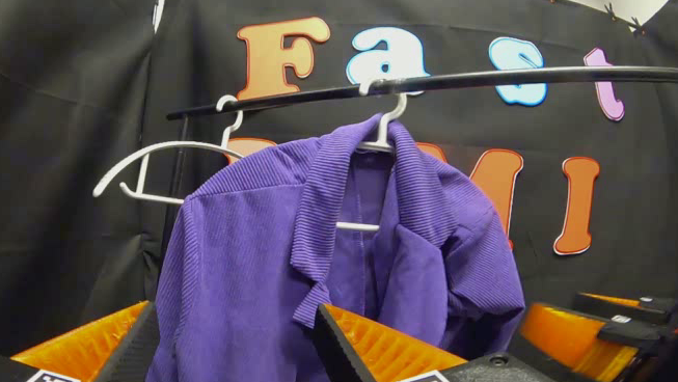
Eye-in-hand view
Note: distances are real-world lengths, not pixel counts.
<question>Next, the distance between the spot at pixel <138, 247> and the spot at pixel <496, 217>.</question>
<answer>Around 856 mm</answer>
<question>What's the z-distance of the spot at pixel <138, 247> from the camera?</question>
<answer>Around 786 mm</answer>
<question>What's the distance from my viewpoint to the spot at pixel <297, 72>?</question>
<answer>Around 831 mm</answer>
